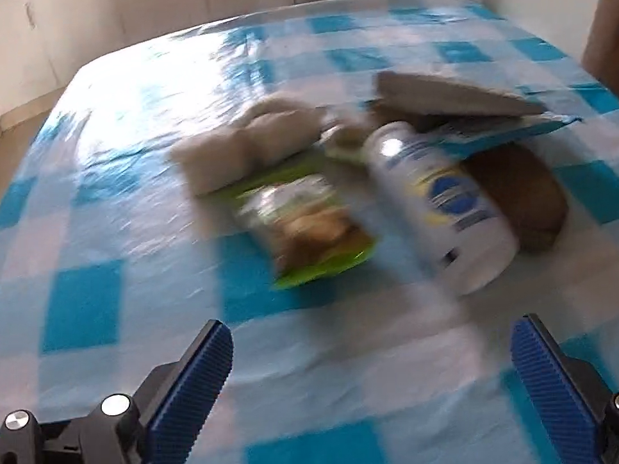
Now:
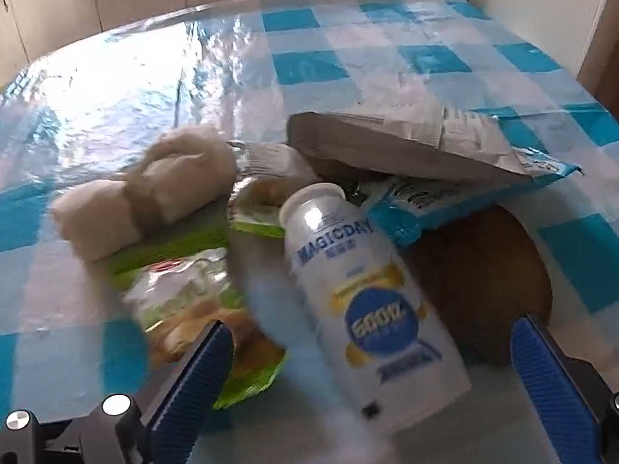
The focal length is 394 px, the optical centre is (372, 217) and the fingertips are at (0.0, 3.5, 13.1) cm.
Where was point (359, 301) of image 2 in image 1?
[435, 185]
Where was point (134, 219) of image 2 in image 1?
[242, 159]
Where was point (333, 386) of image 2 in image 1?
[412, 262]
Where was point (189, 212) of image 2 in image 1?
[284, 156]
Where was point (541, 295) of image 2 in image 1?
[560, 206]
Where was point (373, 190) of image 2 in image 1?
[429, 133]
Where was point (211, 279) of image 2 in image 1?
[316, 191]
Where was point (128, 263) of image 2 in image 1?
[240, 189]
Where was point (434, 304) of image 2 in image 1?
[486, 192]
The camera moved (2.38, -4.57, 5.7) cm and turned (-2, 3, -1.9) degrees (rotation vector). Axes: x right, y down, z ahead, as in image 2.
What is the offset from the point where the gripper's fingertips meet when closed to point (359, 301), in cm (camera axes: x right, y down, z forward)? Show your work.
In image 1: (435, 185)
Lens distortion: small
Without the rotation = (435, 185) rotated by (2, -3, 1.9) degrees = (415, 173)
Shift in y = 173 − 301 = -128 px
Pixels from centre = 173 − 217 = -44 px
Depth = (focal length × move down − pixels from centre × move ahead) / shift = (394 × (-4.57) − (-44) × 5.7) / (-128) = (-1800.58 − (-250.8)) / (-128) = -1549.78 / (-128) = 12.1 cm
Right of the camera = (x − centre x) × depth / focal length = (359 − 372) × 12.1 / 394 = -0.4 cm
Down from the camera = (y − centre y) × depth / focal length = (301 − 217) × 12.1 / 394 = 2.6 cm
Offset = (right, down, depth) − fingertips = (-0.4, 2.6, 12.1) − (0.0, 3.5, 13.1) = (-0.4, -0.9, -1.0) cm
Would the fingertips close on that exact spot? maybe
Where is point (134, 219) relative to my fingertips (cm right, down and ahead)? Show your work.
In image 1: (242, 159)
Lens distortion: too large to triangulate
Estimated depth ≈ 15.6 cm
Right of the camera ≈ -10.9 cm
Down from the camera ≈ 0.1 cm
Offset = (right, down, depth) − fingertips = (-10.9, 0.1, 15.6) − (0.0, 3.5, 13.1) = (-10.9, -3.4, 2.5) cm
Would the fingertips close on that exact spot? no
